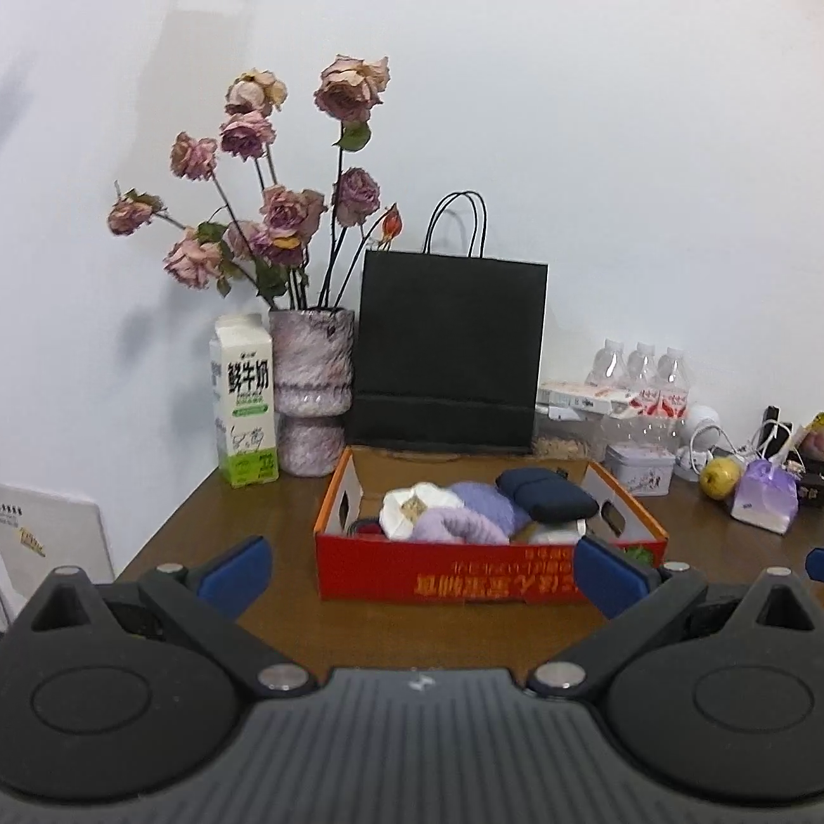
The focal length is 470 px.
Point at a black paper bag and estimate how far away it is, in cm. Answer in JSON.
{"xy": [449, 341], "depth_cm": 64.1}
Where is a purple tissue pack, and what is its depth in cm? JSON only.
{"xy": [766, 502], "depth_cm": 55.8}
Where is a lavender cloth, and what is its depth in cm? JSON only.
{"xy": [442, 525], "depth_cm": 41.6}
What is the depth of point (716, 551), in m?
0.509
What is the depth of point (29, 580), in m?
0.865
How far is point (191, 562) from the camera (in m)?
0.438
